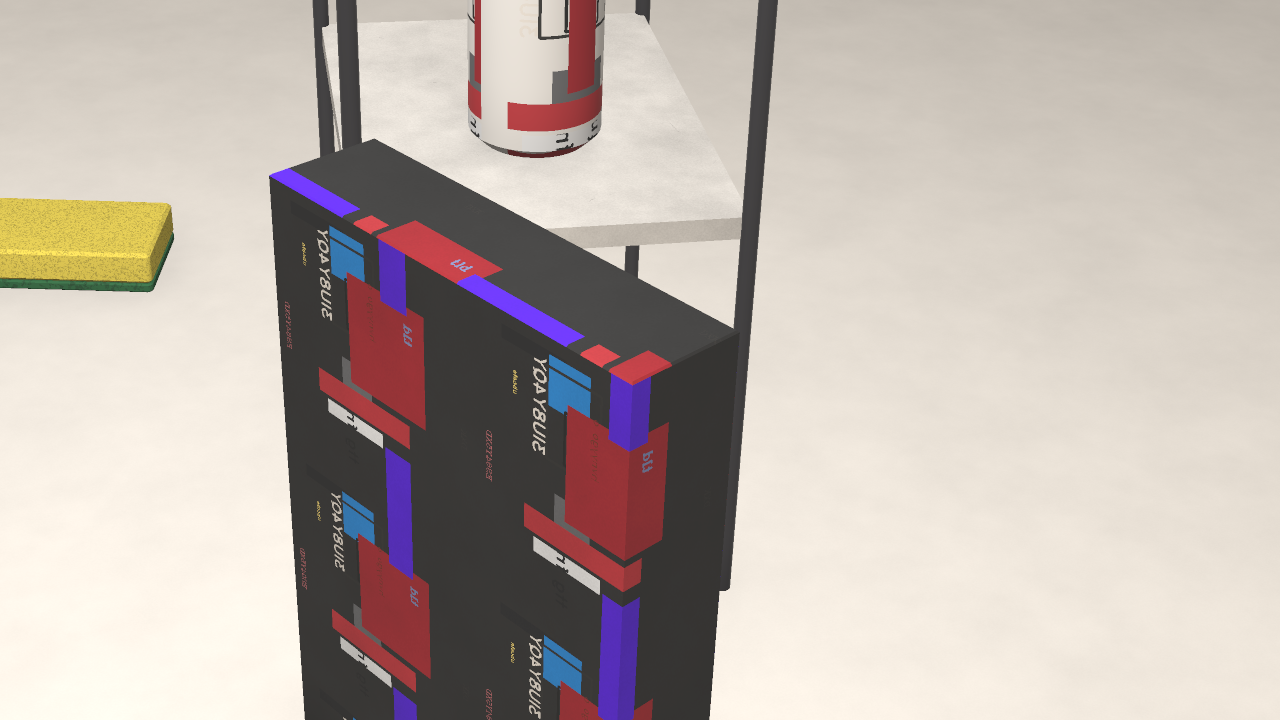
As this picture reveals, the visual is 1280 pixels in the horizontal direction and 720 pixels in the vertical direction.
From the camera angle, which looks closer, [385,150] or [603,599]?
[603,599]

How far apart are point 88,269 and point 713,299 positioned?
1.269 feet

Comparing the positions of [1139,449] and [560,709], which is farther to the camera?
[1139,449]

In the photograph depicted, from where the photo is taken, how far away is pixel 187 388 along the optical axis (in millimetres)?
1115

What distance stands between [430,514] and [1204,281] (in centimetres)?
70.9

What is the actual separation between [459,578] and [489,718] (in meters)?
0.061

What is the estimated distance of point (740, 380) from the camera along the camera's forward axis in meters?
0.911

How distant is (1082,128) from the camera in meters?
1.473

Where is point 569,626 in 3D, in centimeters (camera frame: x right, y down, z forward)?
(-2.5, 9.5, 69.5)

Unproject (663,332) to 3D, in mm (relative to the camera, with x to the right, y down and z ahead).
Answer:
(8, -9, 647)

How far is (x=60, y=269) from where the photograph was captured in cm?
119.6

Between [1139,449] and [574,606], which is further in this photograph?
[1139,449]

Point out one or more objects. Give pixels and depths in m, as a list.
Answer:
- sponge (83,244): 1.200 m

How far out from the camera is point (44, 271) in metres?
1.197

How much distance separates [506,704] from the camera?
0.745 metres

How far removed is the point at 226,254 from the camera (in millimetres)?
1252

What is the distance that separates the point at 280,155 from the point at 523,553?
29.22 inches

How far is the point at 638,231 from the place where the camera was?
863 millimetres
